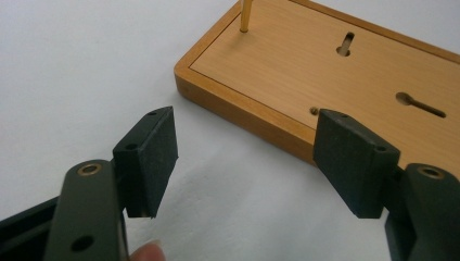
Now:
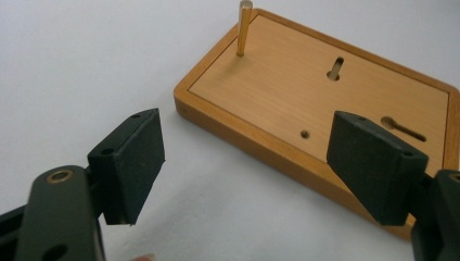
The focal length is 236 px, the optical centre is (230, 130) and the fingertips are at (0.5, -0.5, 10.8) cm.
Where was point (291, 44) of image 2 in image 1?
[297, 19]
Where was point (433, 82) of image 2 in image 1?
[451, 56]
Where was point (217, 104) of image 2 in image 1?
[220, 81]
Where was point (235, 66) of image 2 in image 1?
[239, 43]
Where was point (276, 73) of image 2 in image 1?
[282, 49]
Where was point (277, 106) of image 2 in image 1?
[284, 82]
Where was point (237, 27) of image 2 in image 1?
[240, 3]
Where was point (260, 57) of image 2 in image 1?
[265, 33]
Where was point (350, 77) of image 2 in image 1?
[362, 53]
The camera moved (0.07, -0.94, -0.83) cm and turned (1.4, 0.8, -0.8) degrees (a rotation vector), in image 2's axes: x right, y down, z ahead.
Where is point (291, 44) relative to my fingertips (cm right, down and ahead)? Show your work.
Same point in image 1: (297, 19)
Lens distortion: small
Without the rotation = (297, 19) rotated by (-1.4, -0.8, 0.8) degrees = (294, 27)
Parallax in y = 27 - 44 = -17 px
Pixels from centre = 27 - 130 = -103 px
Depth = (focal length × move down - pixels from centre × move ahead) / parallax = (236 × (-0.94) - (-103) × (-0.83)) / (-17) = (-221.84 - 85.49) / (-17) = -307.33 / (-17) = 18.1 cm
Right of the camera = (x - centre x) × depth / focal length = (291 - 230) × 18.1 / 236 = 4.7 cm
Down from the camera = (y - centre y) × depth / focal length = (44 - 130) × 18.1 / 236 = -6.6 cm
From the fingertips = (right, down, depth) - fingertips = (4.7, -6.6, 18.1) - (0.5, -0.5, 10.8) = (4.2, -6.1, 7.3) cm
If I closed now, would that point be between the fingertips? no
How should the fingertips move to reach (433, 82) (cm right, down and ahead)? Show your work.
Same point in image 1: (451, 56)
Lens distortion: small
Without the rotation = (451, 56) rotated by (-1.4, -0.8, 0.8) degrees = (444, 66)
Parallax in y = 66 - 82 = -16 px
Pixels from centre = 66 - 130 = -64 px
Depth = (focal length × move down - pixels from centre × move ahead) / parallax = (236 × (-0.94) - (-64) × (-0.83)) / (-16) = (-221.84 - 53.12) / (-16) = -274.96 / (-16) = 17.2 cm
Right of the camera ≈ 15.0 cm
Down from the camera ≈ -3.6 cm
From the fingertips = (right, down, depth) - fingertips = (15.0, -3.6, 17.2) - (0.5, -0.5, 10.8) = (14.5, -3.1, 6.4) cm
If I closed now, would that point be between the fingertips? no
